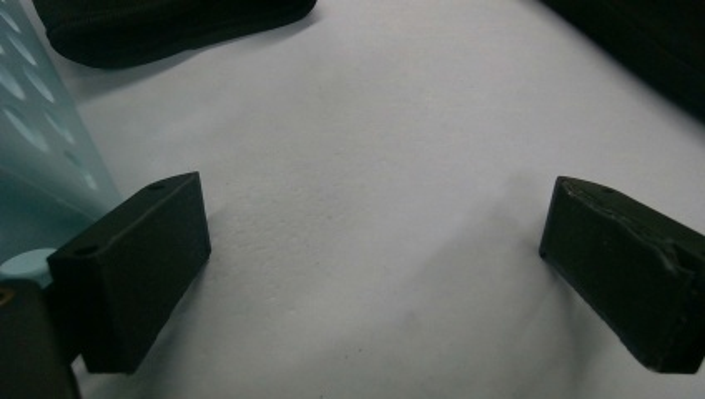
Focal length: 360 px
**Question:** What distance separates the point at x=231, y=211 from the camera (centimeters)? Digits only.
**Answer:** 10.3

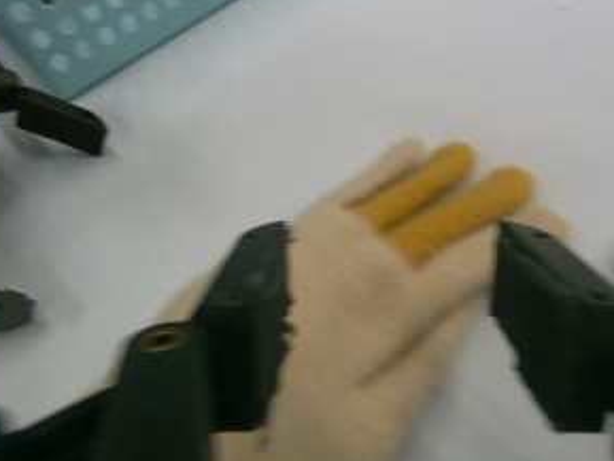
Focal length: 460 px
**Question:** What distance separates the point at x=451, y=283 from the camera (centimeters)? Digits only.
**Answer:** 15.4

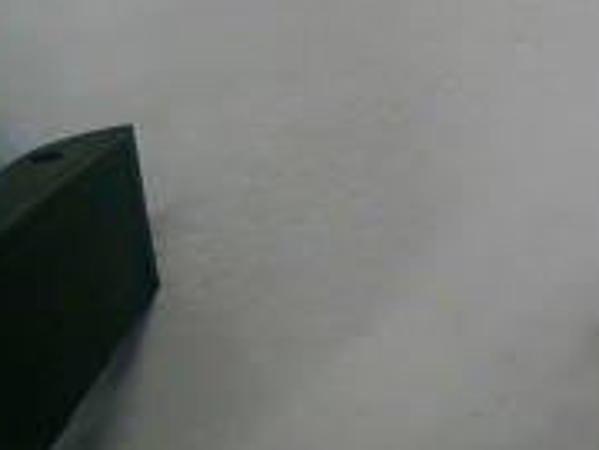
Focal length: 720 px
**Question:** What distance separates the point at x=194, y=365 from the camera (centimeters)? Digits only.
**Answer:** 9.9

